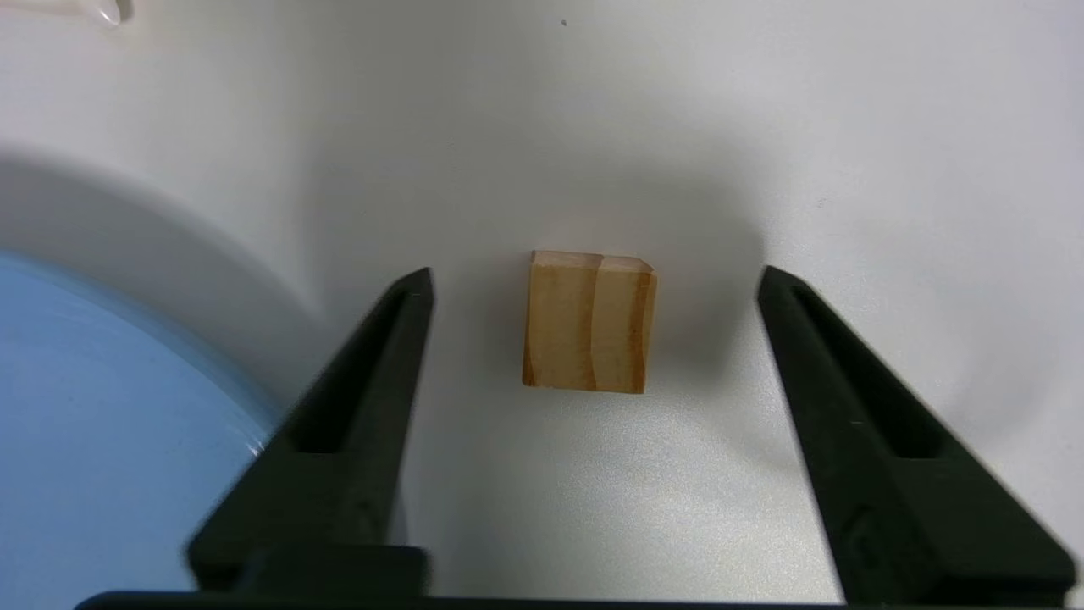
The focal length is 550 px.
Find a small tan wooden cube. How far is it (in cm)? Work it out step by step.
Pixel: (593, 289)
Opposite edges: (527, 317), (650, 327)
Apparent span = √((650 - 527)² + (327 - 317)²) = 123 px
Real span ≈ 2.4 cm
Depth = focal length × real span / apparent span = 550 × 2.4 / 123 = 10.7 cm
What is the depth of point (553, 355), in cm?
10.9
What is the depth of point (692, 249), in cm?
13.0
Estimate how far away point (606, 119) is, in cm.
12.4
